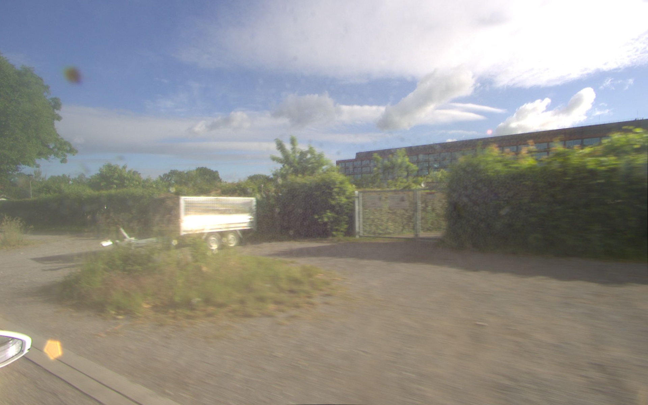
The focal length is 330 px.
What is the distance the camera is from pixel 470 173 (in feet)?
26.4

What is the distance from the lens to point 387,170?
48.8 feet

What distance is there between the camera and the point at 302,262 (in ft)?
22.6

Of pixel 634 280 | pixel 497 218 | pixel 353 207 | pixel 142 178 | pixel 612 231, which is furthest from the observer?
pixel 142 178

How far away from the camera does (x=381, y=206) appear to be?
10789mm

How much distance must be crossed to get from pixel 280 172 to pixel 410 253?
35.8 feet

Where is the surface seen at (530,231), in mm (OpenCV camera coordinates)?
(4520, 475, 7273)

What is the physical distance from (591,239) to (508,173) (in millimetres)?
2038

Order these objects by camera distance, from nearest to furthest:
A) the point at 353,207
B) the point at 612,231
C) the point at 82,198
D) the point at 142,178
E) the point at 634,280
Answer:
the point at 634,280, the point at 612,231, the point at 353,207, the point at 82,198, the point at 142,178

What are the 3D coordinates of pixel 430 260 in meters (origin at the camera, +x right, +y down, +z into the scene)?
(2.21, 1.03, 6.89)

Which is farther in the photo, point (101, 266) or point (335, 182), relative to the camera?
point (335, 182)

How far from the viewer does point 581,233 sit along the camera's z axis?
6.81 meters

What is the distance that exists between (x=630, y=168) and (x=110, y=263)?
9.96 m

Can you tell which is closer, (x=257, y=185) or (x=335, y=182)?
(x=335, y=182)

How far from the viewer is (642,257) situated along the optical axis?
6199 millimetres

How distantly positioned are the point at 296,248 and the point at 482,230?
15.4ft

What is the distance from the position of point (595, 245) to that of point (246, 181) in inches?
420

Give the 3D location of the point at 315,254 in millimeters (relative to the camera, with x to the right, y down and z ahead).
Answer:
(-219, 1043, 7761)

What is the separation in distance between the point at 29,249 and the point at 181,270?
8.63m

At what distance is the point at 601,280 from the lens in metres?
5.06

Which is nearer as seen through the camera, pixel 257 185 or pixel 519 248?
pixel 519 248

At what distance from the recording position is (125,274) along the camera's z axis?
559cm

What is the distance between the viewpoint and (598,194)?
21.8ft
